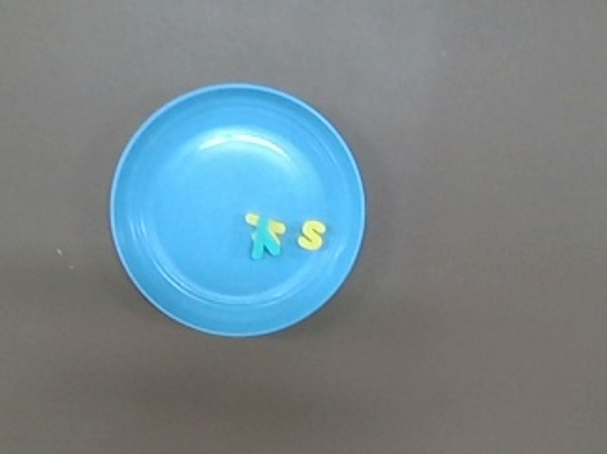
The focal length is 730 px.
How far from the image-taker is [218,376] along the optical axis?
609 millimetres

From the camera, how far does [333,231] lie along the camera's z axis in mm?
588

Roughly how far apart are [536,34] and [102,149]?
355mm

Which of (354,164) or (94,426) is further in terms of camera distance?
(94,426)

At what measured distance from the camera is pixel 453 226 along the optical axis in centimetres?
60.7

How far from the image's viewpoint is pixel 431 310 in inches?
24.19

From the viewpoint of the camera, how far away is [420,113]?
593 mm

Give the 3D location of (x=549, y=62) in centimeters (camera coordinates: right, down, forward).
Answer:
(19.5, -12.9, 59.5)

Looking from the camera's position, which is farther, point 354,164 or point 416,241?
point 416,241

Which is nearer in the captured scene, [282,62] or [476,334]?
[282,62]

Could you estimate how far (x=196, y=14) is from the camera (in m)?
0.57

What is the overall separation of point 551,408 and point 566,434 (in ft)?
0.10

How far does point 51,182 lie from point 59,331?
0.404ft

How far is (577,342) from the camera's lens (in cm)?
62.7

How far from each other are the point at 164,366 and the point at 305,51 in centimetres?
28.2

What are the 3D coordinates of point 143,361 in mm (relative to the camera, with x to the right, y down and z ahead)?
(-135, 113, 603)

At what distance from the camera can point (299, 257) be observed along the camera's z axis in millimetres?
592

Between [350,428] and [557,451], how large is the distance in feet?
0.61

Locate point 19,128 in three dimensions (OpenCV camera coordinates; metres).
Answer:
(-0.224, -0.077, 0.572)

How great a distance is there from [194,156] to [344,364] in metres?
0.21

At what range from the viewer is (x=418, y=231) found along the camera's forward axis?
605 millimetres
